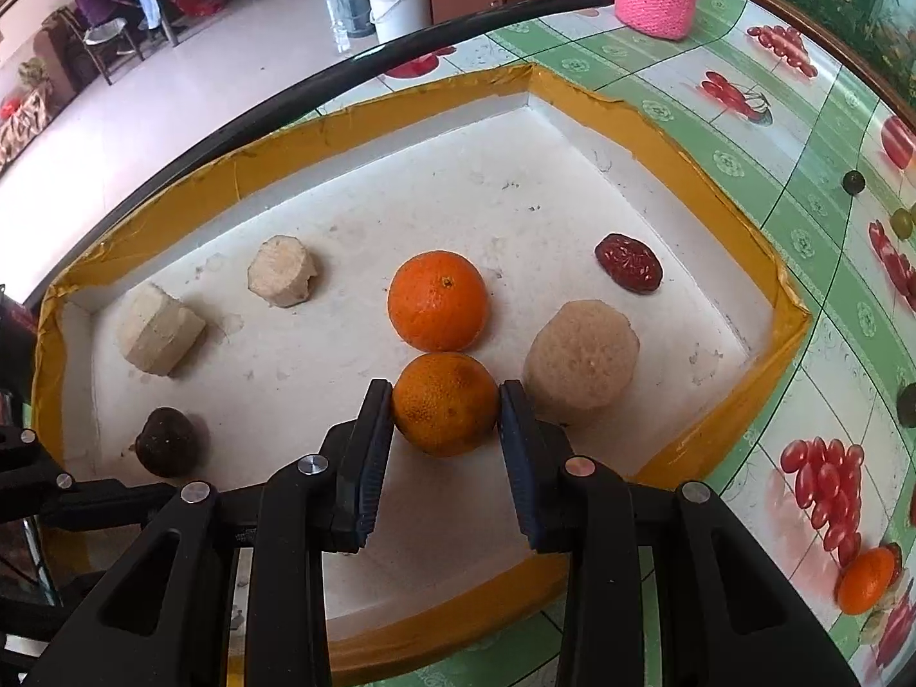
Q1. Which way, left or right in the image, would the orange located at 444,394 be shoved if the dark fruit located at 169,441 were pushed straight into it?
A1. Right

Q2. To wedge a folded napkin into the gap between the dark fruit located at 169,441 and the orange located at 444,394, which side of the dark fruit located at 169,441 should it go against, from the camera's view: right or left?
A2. Right

